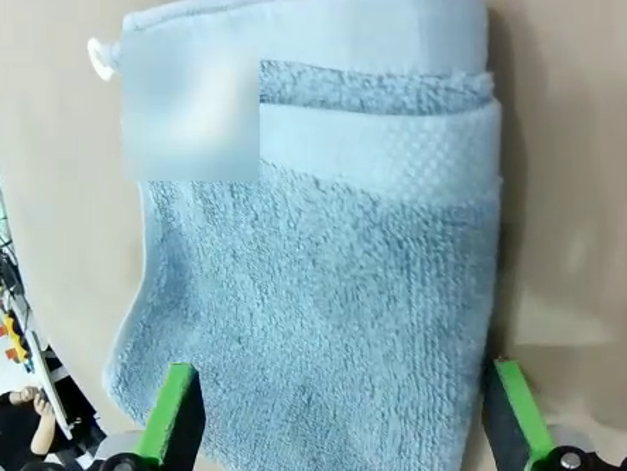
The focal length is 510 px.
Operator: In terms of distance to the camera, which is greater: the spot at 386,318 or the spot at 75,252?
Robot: the spot at 75,252
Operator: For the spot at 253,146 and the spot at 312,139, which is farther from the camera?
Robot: the spot at 253,146
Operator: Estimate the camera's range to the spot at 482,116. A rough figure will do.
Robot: 11 cm
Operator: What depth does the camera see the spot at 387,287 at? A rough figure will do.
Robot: 14 cm
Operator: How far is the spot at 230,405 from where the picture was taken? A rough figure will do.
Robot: 20 cm
